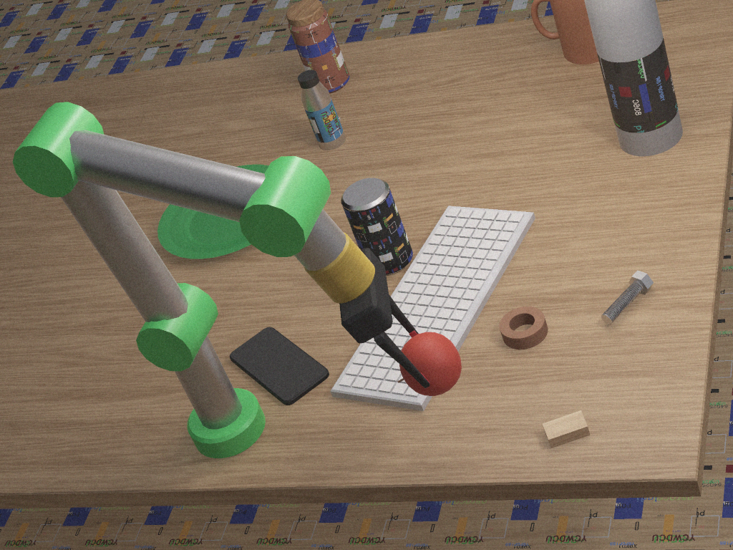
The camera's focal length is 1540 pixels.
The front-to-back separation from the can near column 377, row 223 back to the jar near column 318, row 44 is 0.39 m.
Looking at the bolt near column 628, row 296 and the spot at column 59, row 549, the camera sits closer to the bolt near column 628, row 296.
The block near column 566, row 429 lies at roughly 1.74 m from the camera.
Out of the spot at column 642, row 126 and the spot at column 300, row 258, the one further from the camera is the spot at column 642, row 126.
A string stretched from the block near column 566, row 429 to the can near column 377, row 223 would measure 0.42 m.
